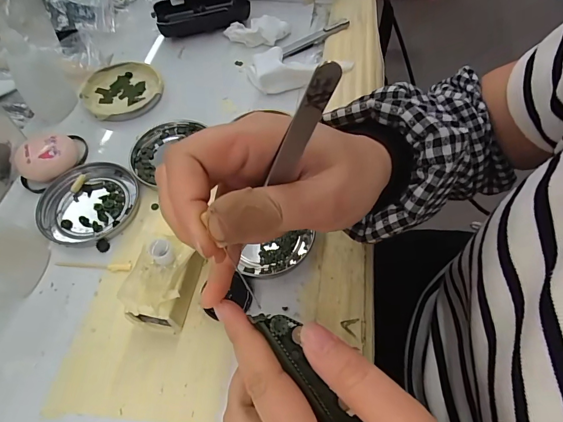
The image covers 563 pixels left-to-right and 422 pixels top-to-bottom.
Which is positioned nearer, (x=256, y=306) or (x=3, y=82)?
(x=256, y=306)

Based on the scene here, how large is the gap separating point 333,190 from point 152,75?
0.306 m

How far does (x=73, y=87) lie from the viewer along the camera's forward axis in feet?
1.196

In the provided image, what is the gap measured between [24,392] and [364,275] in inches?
9.37

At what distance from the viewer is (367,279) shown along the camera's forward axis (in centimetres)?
26.8

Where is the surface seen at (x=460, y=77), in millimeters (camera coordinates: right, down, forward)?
(156, -116, 312)

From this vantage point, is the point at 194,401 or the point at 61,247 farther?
the point at 61,247

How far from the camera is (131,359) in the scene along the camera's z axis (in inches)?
9.39

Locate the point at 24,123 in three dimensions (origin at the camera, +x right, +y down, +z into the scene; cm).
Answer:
(-25.4, -8.7, 35.4)

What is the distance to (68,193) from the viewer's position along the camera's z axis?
30.8cm

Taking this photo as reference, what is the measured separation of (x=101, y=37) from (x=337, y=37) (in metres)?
0.273

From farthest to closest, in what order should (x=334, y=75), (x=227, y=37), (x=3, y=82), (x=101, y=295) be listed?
(x=227, y=37) > (x=3, y=82) > (x=101, y=295) > (x=334, y=75)

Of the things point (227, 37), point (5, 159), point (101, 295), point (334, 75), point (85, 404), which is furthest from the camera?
point (227, 37)

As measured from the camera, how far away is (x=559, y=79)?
0.765ft

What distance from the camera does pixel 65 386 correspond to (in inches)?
9.04

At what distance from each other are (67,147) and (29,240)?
9.4cm

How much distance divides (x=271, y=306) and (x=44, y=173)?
0.224 metres

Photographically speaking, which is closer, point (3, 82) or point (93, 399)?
point (93, 399)

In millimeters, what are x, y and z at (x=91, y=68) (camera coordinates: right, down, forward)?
(-200, -151, 377)

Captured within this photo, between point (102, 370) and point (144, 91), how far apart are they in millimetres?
272

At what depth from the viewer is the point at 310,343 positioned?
164 mm

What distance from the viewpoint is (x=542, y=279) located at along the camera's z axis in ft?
0.632

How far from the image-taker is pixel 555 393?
0.170 metres
